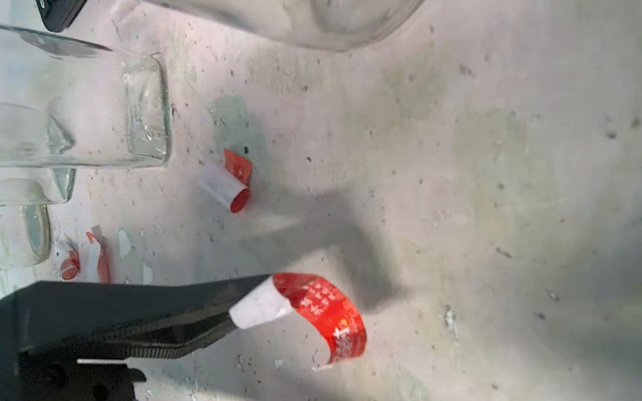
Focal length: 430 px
Q: Which one is closer up, the spot at [491, 88] or the spot at [112, 262]? Tell me briefly.
A: It's the spot at [491, 88].
Q: Which object lies further away from the lens, the spot at [359, 106] or the spot at [604, 248]? Tell me briefly.
A: The spot at [359, 106], I'd say.
Q: For this image, is the spot at [603, 288] less than 20 centimeters away from the camera?
A: Yes
Q: Am I right that the spot at [410, 6] is closer to the camera than the spot at [59, 254], or not?
A: Yes
